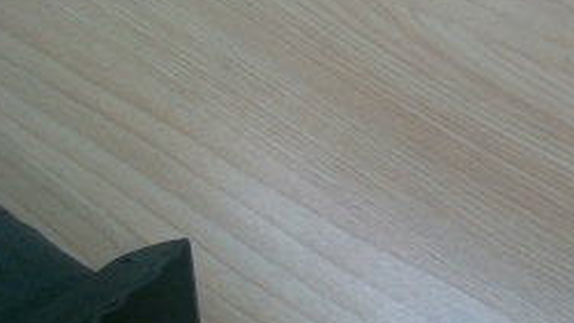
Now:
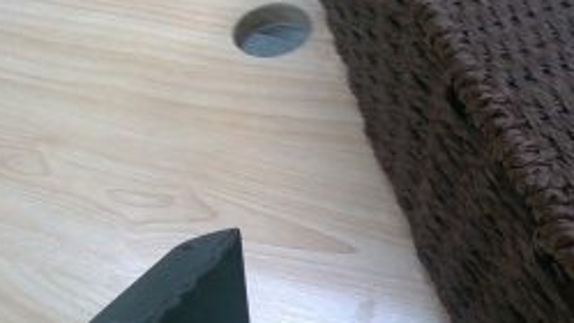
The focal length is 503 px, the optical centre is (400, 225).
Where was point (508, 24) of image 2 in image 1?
out of view
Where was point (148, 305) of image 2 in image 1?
on the gripper
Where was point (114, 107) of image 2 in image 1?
out of view
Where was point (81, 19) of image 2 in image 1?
out of view
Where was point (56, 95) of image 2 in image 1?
out of view
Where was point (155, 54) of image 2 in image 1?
out of view
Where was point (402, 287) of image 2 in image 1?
out of view
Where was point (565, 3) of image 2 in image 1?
out of view
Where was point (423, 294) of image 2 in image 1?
out of view
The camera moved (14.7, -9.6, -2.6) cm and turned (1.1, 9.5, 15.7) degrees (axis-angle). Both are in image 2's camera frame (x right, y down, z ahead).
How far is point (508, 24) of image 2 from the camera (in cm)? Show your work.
Same point in image 1: out of view, so can't triangulate
Depth by eye ≈ 30.4 cm
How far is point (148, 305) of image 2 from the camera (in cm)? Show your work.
Same point in image 1: it moves with the camera, so can't triangulate
Depth by eye ≈ 7.0 cm
